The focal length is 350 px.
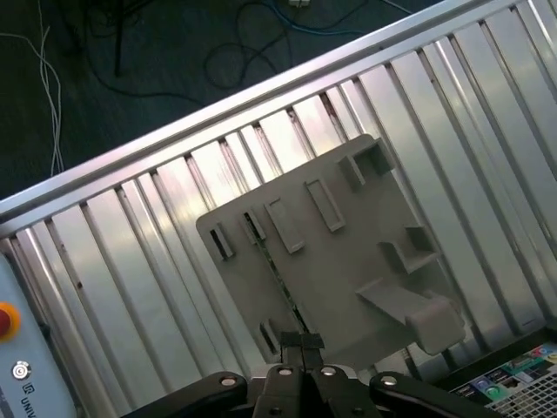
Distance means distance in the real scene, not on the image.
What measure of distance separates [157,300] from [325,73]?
300 millimetres

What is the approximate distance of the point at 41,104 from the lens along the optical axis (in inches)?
46.25

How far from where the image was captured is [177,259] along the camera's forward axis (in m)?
0.359

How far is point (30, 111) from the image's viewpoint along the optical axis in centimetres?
117.5

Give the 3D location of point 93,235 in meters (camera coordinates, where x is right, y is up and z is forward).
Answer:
(-0.192, -0.022, 0.360)

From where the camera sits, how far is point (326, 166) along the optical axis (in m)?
0.358

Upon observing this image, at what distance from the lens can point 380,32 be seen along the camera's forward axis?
37.3cm

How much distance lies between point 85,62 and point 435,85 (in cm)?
121.7

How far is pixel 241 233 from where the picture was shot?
1.157 feet

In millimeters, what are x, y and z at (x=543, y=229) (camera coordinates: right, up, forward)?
(291, -17, 372)

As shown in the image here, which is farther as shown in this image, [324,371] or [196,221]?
[196,221]

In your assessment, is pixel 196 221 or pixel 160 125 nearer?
pixel 196 221

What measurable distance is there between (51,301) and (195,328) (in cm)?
15.2

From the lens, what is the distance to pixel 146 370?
0.352 m

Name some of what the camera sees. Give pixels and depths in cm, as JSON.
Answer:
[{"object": "ram", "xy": [277, 274], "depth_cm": 35.0}, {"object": "tray", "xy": [348, 262], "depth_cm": 35.5}]

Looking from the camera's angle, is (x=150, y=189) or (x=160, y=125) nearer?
(x=150, y=189)

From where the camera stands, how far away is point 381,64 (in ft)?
1.226

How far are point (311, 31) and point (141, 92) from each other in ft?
2.068
